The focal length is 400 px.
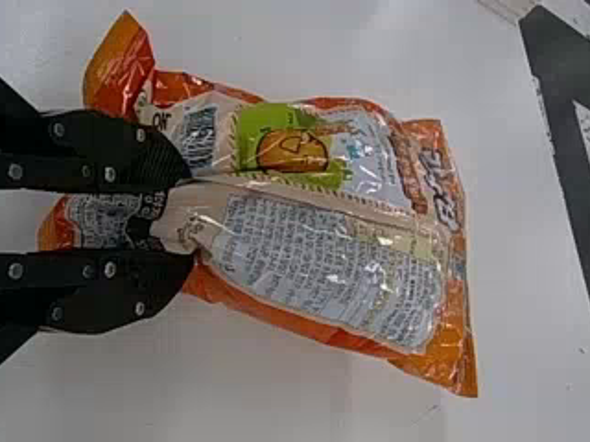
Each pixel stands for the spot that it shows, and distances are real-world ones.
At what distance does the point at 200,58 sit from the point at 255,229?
6.61 inches

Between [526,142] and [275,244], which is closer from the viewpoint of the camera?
[275,244]

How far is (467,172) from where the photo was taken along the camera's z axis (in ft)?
1.207

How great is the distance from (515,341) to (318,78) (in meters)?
0.268

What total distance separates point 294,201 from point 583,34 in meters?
3.735

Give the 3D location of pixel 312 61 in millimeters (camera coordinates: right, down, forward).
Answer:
(15, -132, 331)

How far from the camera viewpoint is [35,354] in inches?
7.06

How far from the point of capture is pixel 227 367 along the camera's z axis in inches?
8.39

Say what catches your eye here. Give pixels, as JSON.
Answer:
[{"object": "orange snack bag", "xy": [332, 266]}]

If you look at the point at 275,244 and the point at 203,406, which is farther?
the point at 203,406

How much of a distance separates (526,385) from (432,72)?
0.991 feet

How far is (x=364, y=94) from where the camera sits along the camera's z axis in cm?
34.4

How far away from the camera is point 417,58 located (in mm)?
401

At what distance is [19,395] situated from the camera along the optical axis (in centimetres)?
17.3

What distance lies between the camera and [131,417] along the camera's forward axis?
187mm

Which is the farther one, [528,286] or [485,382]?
[528,286]

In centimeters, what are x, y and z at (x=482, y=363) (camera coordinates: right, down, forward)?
(13.9, 10.7, 29.1)

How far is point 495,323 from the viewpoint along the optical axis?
312mm
